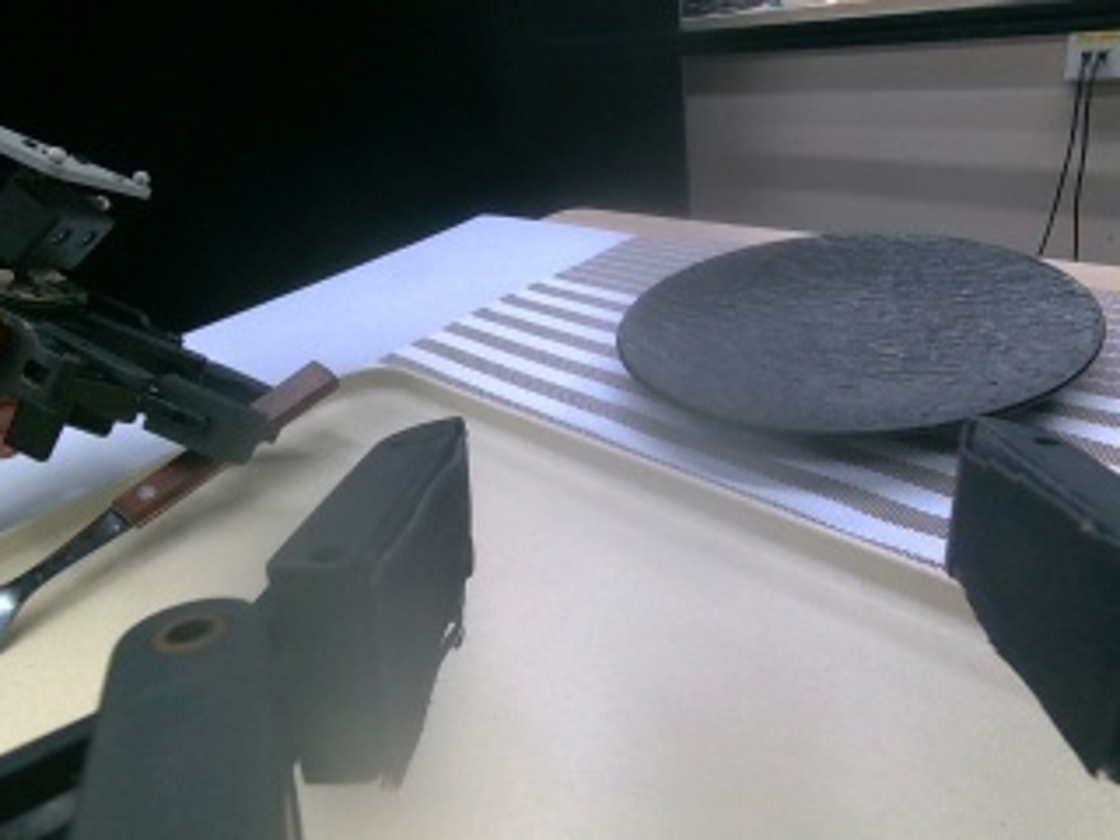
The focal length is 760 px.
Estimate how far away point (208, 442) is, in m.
0.292
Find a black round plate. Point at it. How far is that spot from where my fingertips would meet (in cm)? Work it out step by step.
Where the fingertips would meet: at (702, 463), depth ~ 11.2 cm
Black round plate: at (827, 334), depth ~ 36.2 cm
Ahead = object depth - fingertip depth = 36.2 - 11.2 = 25.0 cm
Right of the fingertips ~ 7.9 cm
Down from the fingertips ~ -4.7 cm
Total distance = sqrt(ahead**2 + right**2 + down**2) = sqrt(25.0**2 + 7.9**2 + (-4.7)**2) = 26.6 cm
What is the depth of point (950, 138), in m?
1.383
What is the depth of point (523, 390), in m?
0.372
